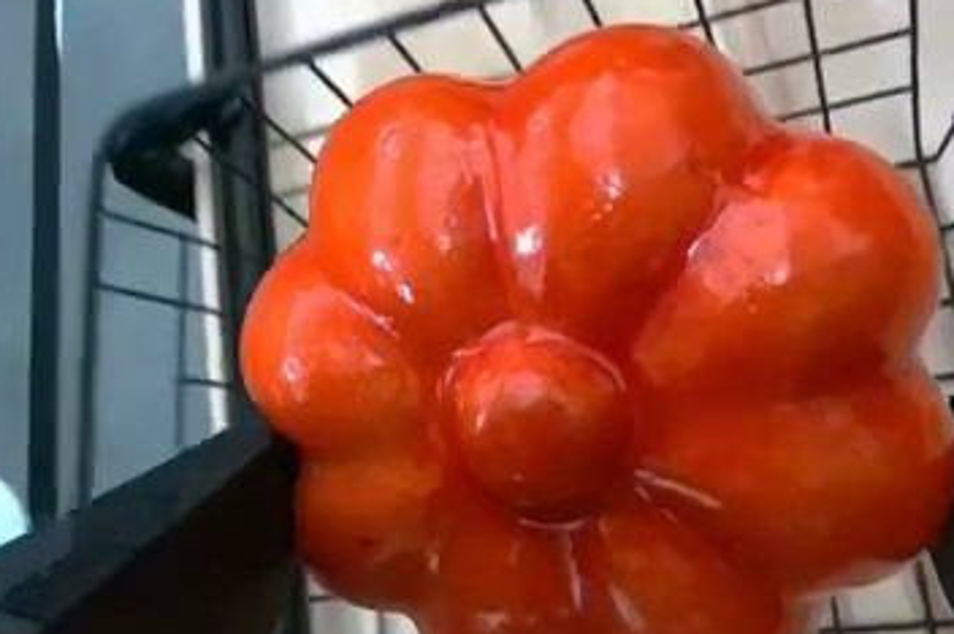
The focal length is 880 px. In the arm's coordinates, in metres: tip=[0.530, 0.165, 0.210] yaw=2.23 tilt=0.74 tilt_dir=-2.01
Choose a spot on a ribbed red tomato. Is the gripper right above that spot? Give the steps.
Ribbed red tomato: pixel (594, 350)
Where the gripper would land: (614, 444)
Error right in the image ≈ 0.006 m, after correcting for the viewing angle (in raw pixels, the point is left of the landing spot)
Error up in the image ≈ 0.007 m
Image right, in the arm's axes = (cos(yaw), sin(yaw)) = (cos(2.23), sin(2.23)) = (-0.612, 0.790)
Image up, in the arm's axes = (-sin(yaw), cos(yaw)) = (-0.790, -0.612)
Move = error right × image right + error up × image up = 0.006 × (-0.612, 0.790) + 0.007 × (-0.790, -0.612) = (-0.009, 0.000) m
Target = tip + move = (0.530, 0.165) + (-0.009, 0.000) = (0.521, 0.165) m
Distance to move = √((-0.009)² + 0.000²) = 0.009 m
Lined up (within 0.02 m)? 0.009 < 0.02, so yes
